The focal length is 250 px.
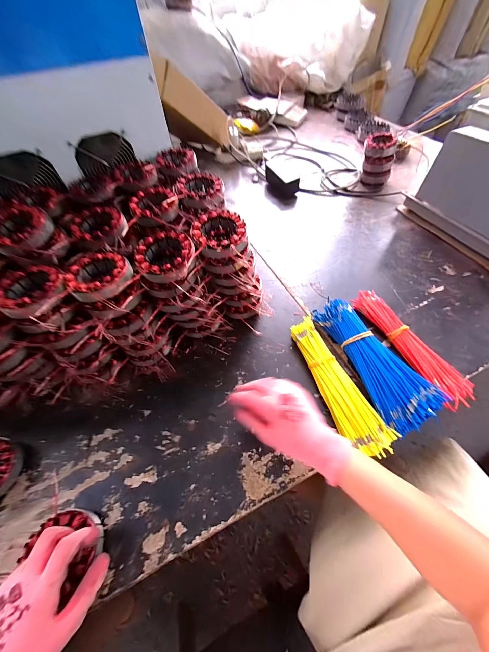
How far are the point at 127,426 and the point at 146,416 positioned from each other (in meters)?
0.034

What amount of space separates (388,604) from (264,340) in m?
0.398

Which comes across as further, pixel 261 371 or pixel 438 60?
pixel 438 60

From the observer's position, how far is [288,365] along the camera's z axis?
0.455 meters

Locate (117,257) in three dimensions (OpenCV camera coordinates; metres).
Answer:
(-0.187, -0.101, 0.363)

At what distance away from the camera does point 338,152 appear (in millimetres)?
945

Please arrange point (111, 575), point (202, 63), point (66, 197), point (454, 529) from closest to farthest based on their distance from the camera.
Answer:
point (454, 529) < point (111, 575) < point (66, 197) < point (202, 63)

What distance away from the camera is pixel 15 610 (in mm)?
230

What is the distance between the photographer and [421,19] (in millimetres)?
1246

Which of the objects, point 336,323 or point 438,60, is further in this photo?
point 438,60

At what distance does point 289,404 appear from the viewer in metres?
0.308

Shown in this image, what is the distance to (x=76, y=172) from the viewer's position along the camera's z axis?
51.1 cm

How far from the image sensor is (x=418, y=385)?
15.33 inches

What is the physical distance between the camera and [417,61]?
1.390 meters

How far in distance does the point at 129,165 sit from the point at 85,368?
0.438 metres

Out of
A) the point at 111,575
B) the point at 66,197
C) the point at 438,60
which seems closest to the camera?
the point at 111,575

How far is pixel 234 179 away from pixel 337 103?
669 mm

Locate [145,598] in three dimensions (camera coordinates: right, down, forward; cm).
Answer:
(-27.7, 76.1, 68.9)

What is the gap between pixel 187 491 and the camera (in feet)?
1.140

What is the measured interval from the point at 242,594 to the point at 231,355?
2.350 ft

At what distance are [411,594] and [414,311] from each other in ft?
1.449

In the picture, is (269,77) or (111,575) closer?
(111,575)

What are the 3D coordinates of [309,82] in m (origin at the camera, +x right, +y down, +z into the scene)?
(0.298, -1.121, 1.138)
